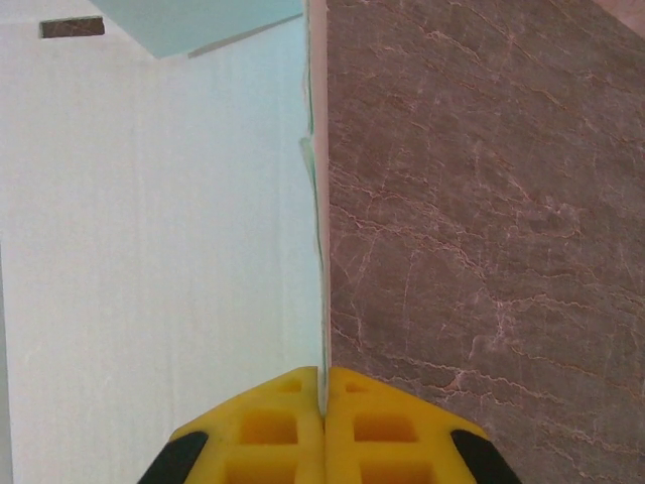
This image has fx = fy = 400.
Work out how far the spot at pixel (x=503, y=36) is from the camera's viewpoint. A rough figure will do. 0.28 metres
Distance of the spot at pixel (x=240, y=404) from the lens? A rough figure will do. 0.07 metres
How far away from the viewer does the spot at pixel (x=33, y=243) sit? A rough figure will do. 0.12 metres
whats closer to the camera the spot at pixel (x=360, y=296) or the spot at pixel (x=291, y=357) The spot at pixel (x=291, y=357)
